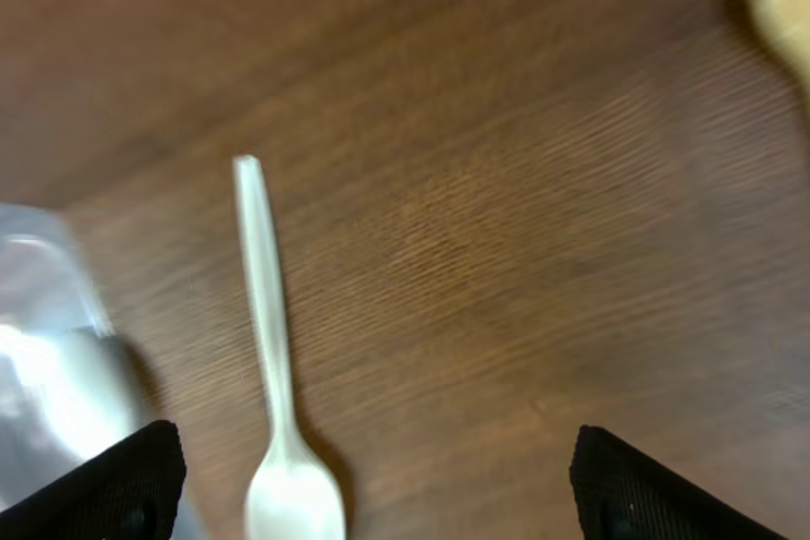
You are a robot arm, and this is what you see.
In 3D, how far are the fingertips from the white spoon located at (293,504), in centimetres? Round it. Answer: approximately 11 cm
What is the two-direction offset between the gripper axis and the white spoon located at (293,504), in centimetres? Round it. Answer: left 3 cm and down 9 cm
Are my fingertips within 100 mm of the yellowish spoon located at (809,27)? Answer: no
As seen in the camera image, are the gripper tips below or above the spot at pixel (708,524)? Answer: above
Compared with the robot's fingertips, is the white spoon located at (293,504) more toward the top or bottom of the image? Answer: bottom
